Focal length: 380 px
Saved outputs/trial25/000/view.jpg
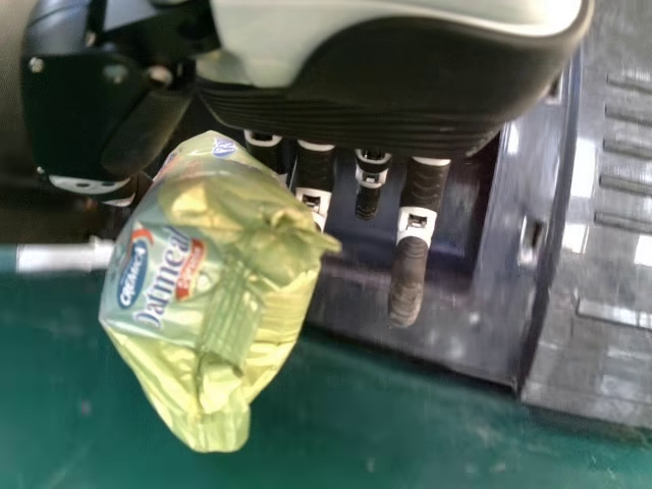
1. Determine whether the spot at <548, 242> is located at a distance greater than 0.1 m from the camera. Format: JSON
{"value": true}
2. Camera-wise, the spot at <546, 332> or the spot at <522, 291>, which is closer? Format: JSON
{"value": "spot at <546, 332>"}
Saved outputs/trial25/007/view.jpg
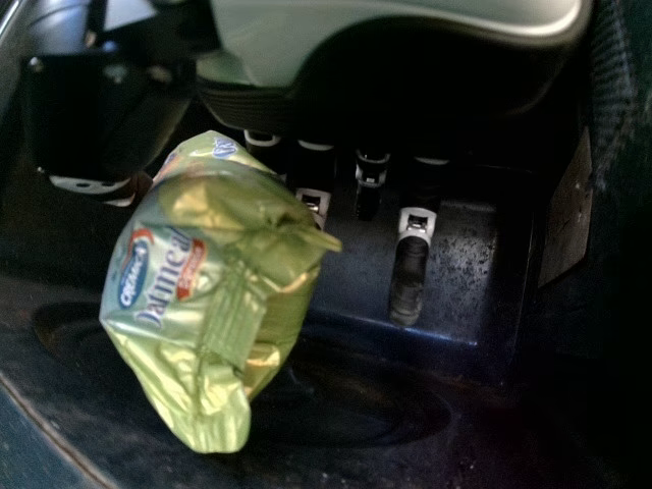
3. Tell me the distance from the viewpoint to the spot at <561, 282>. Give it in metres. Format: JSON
{"value_m": 0.156}
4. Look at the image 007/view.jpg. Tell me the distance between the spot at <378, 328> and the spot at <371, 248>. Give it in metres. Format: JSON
{"value_m": 0.063}
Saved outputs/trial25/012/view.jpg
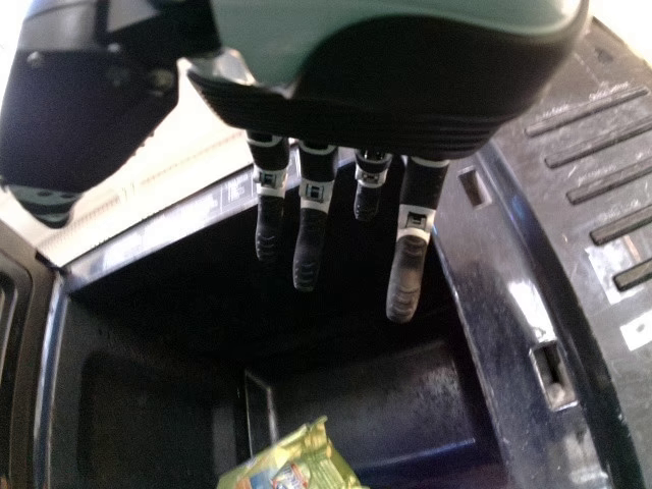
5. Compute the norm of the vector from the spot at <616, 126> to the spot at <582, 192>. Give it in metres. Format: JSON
{"value_m": 0.036}
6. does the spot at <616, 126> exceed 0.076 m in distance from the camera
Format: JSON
{"value": true}
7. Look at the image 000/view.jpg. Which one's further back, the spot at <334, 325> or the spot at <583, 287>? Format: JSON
{"value": "spot at <334, 325>"}
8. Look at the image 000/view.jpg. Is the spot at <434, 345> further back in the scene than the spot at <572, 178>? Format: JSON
{"value": true}
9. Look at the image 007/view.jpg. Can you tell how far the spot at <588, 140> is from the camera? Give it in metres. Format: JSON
{"value_m": 0.131}
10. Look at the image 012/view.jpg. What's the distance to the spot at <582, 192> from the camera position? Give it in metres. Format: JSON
{"value_m": 0.118}
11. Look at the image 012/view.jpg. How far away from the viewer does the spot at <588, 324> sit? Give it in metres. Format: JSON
{"value_m": 0.101}
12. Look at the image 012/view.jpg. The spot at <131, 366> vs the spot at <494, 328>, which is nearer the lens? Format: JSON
{"value": "spot at <494, 328>"}
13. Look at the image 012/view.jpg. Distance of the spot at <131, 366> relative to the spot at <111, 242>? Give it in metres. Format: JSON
{"value_m": 0.111}
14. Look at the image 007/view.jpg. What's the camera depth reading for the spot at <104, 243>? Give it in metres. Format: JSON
{"value_m": 0.242}
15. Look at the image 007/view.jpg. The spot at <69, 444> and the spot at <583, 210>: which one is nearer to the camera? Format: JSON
{"value": "spot at <69, 444>"}
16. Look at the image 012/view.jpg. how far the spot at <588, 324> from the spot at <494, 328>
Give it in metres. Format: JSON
{"value_m": 0.042}
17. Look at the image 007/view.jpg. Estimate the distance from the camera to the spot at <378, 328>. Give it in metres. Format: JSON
{"value_m": 0.293}
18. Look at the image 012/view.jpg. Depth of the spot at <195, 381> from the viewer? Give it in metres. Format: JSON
{"value_m": 0.342}
